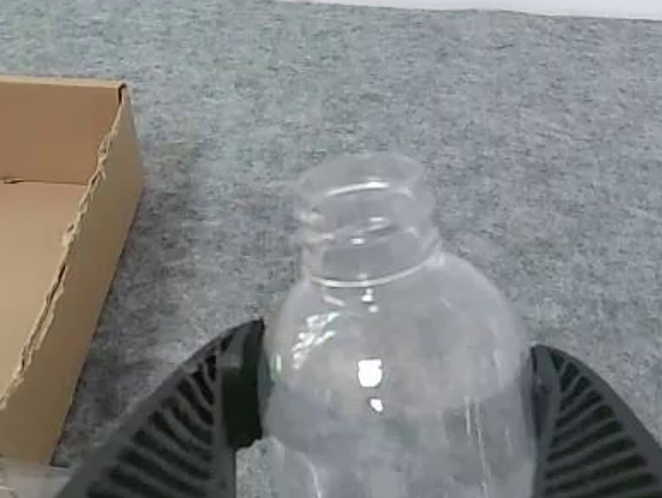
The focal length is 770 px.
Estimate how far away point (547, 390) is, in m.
0.12
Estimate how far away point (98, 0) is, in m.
0.45
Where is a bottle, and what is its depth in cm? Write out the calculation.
Location: (400, 402)
Edges: (270, 381), (529, 381)
Apparent size = 529 - 270 = 259 px
Real size ≈ 4.1 cm
Distance = focal length * real size / apparent size = 770 * 4.1 / 259 = 12.2 cm
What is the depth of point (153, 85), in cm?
39.2
